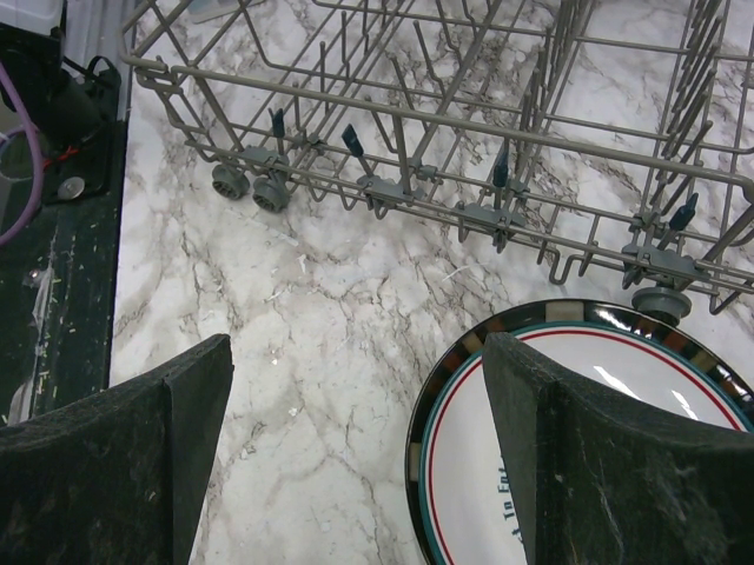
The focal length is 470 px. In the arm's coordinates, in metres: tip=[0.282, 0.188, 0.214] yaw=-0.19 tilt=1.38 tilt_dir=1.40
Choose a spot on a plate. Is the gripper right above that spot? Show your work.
Plate: at (616, 346)
Spot straight below the gripper: (401, 447)
Gap right in the picture ~ 0.147 m
Gap up in the picture ~ 0.052 m
Picture right, in the arm's axes = (cos(yaw), sin(yaw)) = (cos(-0.19), sin(-0.19)) = (0.982, -0.189)
Picture up, in the arm's axes = (-sin(yaw), cos(yaw)) = (0.189, 0.982)
Move = gap right * picture right + gap up * picture up = 0.147 * (0.982, -0.189) + 0.052 * (0.189, 0.982) = (0.154, 0.023) m
Goal = tip + move = (0.282, 0.188) + (0.154, 0.023) = (0.436, 0.211) m
Length of the move = sqrt(0.154**2 + 0.023**2) = 0.156 m
Lined up (within 0.02 m)? 0.156 >= 0.02, so no
